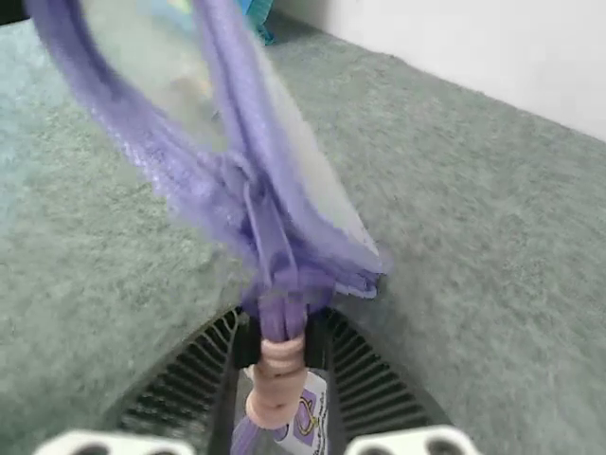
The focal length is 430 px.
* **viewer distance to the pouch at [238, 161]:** 0.097m.
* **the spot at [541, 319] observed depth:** 0.260m.
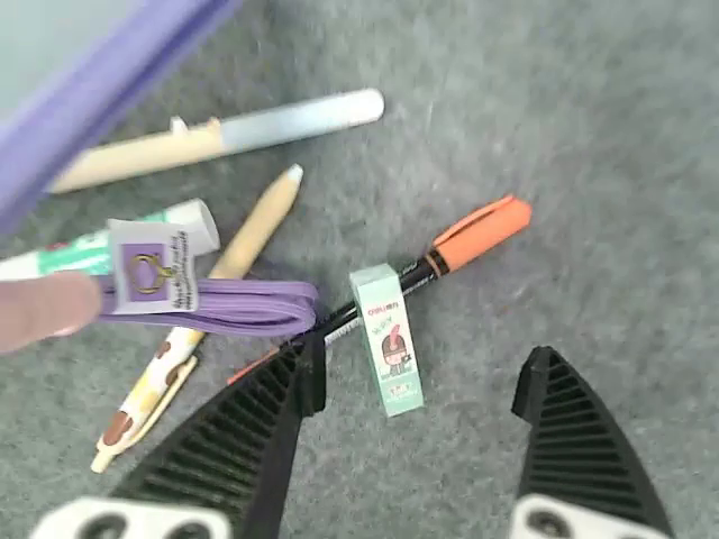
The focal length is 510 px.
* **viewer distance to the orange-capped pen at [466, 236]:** 0.210m.
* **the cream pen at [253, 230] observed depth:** 0.198m.
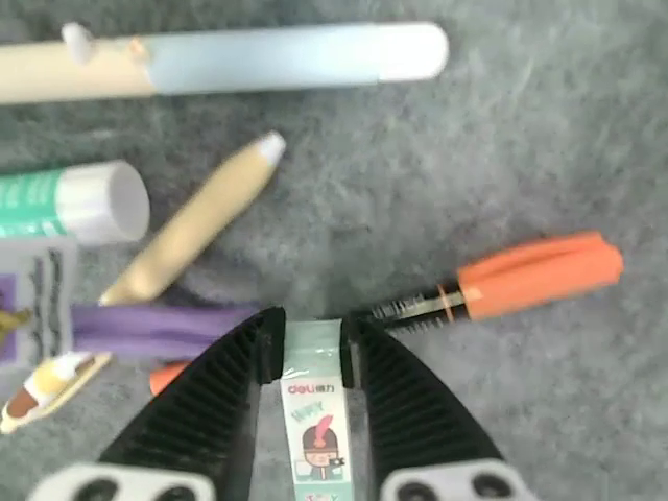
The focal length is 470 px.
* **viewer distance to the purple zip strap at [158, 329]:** 0.129m.
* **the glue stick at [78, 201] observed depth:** 0.112m.
